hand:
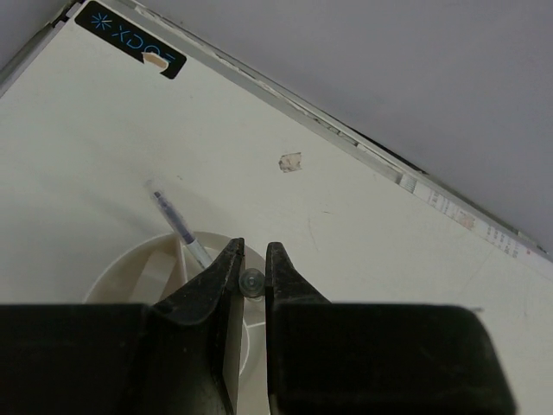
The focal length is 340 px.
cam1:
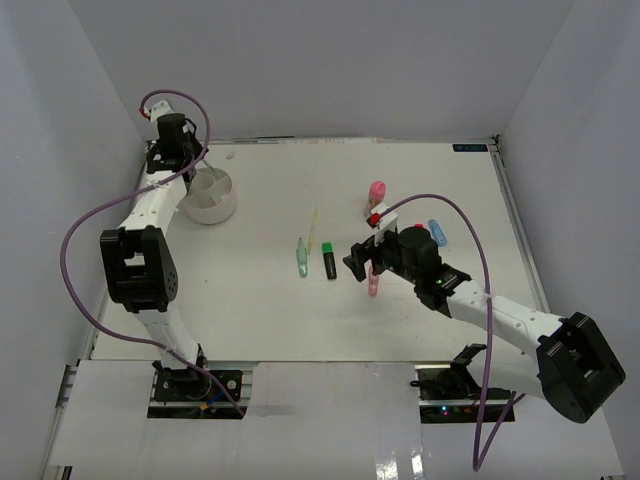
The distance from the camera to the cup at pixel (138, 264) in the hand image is 24 cm.
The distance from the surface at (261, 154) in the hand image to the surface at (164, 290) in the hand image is 19 cm.
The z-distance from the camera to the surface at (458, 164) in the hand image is 42 cm.
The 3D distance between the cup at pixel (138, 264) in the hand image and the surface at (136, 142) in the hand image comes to 15 cm.
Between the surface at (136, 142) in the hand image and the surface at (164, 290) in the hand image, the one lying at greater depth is the surface at (136, 142) in the hand image.
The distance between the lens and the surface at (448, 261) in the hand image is 43 cm.
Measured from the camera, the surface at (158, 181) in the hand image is 33 cm away.
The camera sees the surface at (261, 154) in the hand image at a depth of 38 cm.
